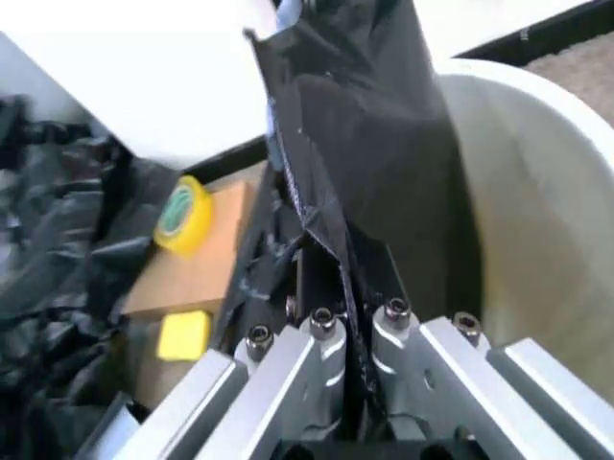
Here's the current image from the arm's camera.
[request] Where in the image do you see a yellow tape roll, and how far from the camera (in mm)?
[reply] [183, 214], 613 mm
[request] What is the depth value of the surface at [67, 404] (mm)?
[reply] Roughly 490 mm.
